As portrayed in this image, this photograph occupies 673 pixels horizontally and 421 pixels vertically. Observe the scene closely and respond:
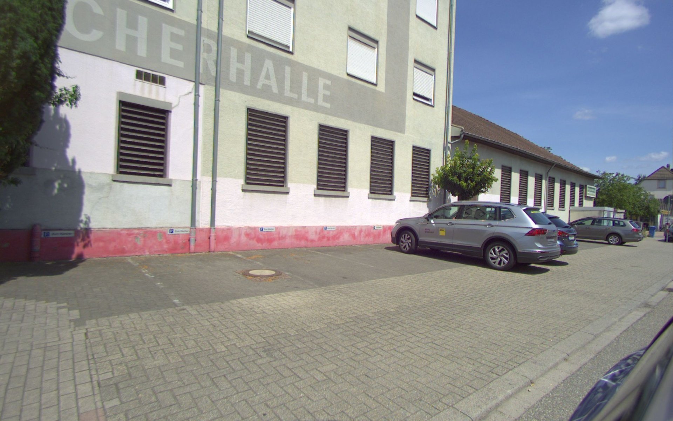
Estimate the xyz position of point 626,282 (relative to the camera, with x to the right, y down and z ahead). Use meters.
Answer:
(6.85, 1.70, 8.09)

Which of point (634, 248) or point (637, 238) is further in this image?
point (637, 238)

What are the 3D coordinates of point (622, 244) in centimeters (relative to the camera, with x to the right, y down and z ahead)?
(1609, 204, 1926)

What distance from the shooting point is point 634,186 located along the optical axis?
35.6m

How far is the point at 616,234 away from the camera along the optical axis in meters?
19.8

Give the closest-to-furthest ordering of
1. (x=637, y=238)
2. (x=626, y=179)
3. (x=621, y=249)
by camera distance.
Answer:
(x=621, y=249) < (x=637, y=238) < (x=626, y=179)

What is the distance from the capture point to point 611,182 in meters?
36.9

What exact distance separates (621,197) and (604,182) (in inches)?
86.7

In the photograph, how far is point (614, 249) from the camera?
52.8 ft

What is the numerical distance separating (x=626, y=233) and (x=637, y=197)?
21.2 meters

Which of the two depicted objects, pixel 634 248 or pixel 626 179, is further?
pixel 626 179

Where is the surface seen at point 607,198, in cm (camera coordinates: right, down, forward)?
(2959, -83, 3734)

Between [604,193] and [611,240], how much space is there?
66.1 feet

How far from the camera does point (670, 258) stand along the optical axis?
43.2 feet

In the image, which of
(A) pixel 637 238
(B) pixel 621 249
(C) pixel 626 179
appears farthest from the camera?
(C) pixel 626 179

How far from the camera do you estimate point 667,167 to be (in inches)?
2550

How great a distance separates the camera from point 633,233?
18.7 m

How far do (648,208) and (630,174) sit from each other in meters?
8.19

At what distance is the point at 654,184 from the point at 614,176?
41.4 metres

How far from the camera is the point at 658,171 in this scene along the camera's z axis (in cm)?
6527

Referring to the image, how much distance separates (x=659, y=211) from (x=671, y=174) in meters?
34.0

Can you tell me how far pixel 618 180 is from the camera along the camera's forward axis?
3656cm
